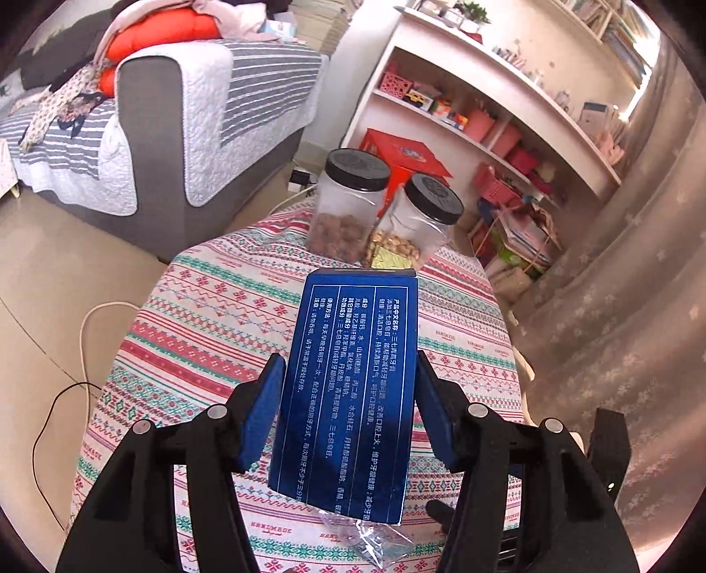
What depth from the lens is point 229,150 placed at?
0.48m

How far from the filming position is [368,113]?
0.97 meters

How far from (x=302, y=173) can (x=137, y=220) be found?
63.8 cm

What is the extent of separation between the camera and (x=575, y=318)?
0.65m

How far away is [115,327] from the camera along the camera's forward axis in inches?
17.54

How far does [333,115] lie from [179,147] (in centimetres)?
85.3

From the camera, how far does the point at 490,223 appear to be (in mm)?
1036

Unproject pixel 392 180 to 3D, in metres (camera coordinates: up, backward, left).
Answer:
(0.354, -0.804, -0.140)

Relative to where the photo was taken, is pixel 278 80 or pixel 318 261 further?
pixel 278 80

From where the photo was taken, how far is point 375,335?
0.383 ft

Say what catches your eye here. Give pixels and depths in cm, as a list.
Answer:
- blue carton (353,388): 10.6 cm

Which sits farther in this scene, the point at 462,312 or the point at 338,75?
the point at 338,75

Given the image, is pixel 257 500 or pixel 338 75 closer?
pixel 257 500

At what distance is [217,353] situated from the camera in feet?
0.92

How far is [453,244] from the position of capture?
116.8 cm

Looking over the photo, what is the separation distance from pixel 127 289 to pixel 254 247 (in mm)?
399

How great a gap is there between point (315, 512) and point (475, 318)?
42.4 centimetres

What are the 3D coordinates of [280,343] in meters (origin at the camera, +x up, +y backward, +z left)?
(-0.063, -0.319, 0.081)
